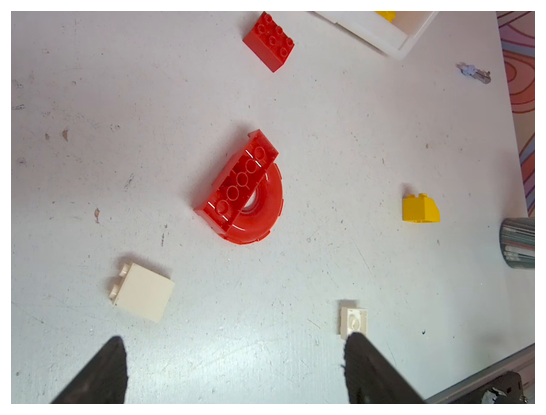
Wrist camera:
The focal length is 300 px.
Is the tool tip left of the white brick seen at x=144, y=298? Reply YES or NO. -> NO
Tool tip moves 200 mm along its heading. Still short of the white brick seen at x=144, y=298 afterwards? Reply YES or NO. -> NO
